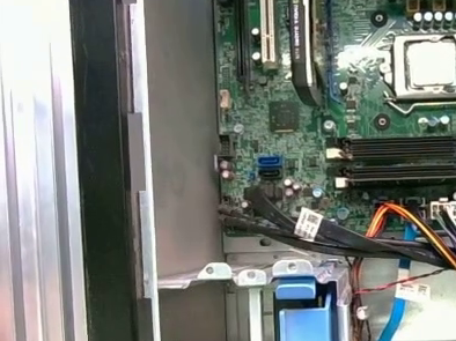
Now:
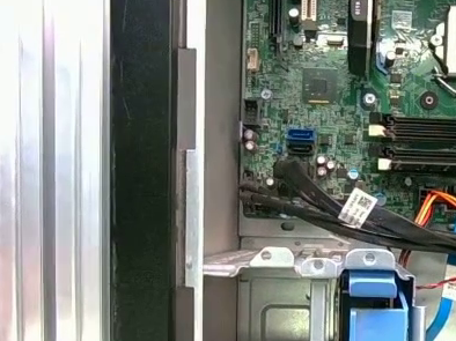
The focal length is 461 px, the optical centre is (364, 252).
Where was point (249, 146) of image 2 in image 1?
[225, 175]
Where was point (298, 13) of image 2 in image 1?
[259, 56]
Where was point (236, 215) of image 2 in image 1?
[220, 235]
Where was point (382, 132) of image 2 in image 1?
[338, 154]
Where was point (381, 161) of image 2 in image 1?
[338, 180]
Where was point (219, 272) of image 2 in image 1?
[174, 285]
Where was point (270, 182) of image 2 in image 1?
[244, 204]
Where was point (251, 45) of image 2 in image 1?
[223, 87]
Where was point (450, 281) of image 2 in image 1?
[401, 283]
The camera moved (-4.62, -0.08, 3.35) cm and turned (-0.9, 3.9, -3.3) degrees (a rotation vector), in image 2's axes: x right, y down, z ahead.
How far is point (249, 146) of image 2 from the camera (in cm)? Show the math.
Match in image 1: (225, 175)
Lens distortion: small
Corrected for the turn = (225, 175) rotated by (0.9, -3.9, 3.3) degrees = (195, 157)
Shift in x = 195 − 249 = -54 px
Pixels from centre = 195 − 364 = -169 px
Depth = (focal length × move right − pixels from centre × move ahead) / shift = (461 × (-4.62) − (-169) × 3.35) / (-54) = (-2129.82 − (-566.15)) / (-54) = -1563.67 / (-54) = 29.0 cm
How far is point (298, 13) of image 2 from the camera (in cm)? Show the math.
Match in image 1: (259, 56)
Lens distortion: small
Corrected for the turn = (259, 56) rotated by (0.9, -3.9, 3.3) degrees = (237, 37)
Shift in x = 237 − 298 = -61 px
Pixels from centre = 237 − 364 = -127 px
Depth = (focal length × move right − pixels from centre × move ahead) / shift = (461 × (-4.62) − (-127) × 3.35) / (-61) = (-2129.82 − (-425.45)) / (-61) = -1704.37 / (-61) = 27.9 cm
